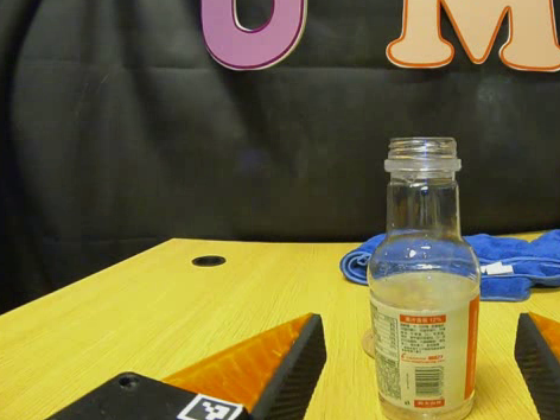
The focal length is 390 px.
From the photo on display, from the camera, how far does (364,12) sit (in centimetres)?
52.3

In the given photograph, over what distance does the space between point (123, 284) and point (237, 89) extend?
0.399 metres

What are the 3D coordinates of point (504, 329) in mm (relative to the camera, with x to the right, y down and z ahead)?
(183, 127, 276)

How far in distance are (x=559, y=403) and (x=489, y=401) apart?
146 millimetres

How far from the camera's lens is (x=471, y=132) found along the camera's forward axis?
550 millimetres

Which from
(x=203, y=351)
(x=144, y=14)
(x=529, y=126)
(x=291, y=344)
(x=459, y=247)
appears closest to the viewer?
(x=291, y=344)

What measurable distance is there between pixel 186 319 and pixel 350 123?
0.413 m

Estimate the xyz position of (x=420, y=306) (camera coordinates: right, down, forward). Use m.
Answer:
(0.060, 0.051, 0.160)

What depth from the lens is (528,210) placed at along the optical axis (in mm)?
563

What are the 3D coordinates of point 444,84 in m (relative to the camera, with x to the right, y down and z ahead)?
(0.253, -0.226, 0.529)

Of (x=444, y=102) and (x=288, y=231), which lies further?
(x=288, y=231)

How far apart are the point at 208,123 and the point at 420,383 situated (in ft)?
1.960

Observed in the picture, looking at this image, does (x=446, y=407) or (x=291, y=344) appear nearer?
(x=291, y=344)

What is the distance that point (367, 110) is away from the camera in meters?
0.573

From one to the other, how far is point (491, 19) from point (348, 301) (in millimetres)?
527

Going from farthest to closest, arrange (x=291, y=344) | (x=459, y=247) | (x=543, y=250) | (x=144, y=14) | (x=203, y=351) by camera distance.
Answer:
(x=144, y=14), (x=543, y=250), (x=203, y=351), (x=459, y=247), (x=291, y=344)

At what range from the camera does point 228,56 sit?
612mm

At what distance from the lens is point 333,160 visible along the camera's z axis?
24.20 inches

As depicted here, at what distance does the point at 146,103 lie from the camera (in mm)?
694

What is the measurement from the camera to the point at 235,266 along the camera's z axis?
1.898ft

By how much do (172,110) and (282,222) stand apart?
310 millimetres

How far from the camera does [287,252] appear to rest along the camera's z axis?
64.4cm

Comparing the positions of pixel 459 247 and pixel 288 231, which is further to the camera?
pixel 288 231
